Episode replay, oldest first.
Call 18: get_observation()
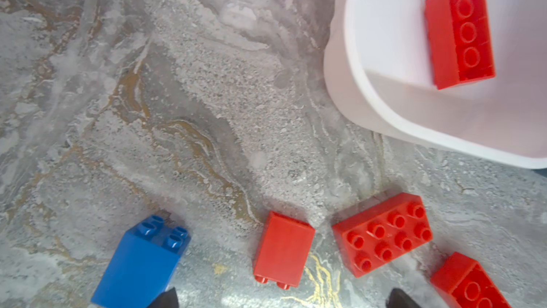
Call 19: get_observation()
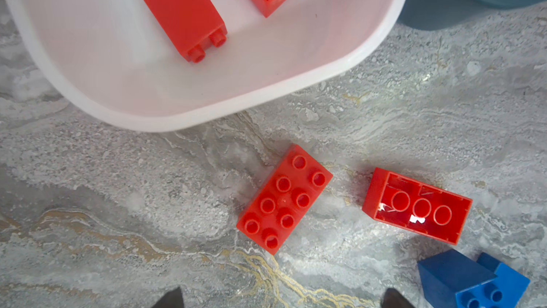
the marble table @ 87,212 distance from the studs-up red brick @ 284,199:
135 mm
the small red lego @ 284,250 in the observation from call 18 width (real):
34 mm
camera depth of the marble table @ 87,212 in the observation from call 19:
167 mm
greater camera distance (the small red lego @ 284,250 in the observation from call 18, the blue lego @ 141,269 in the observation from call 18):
the small red lego
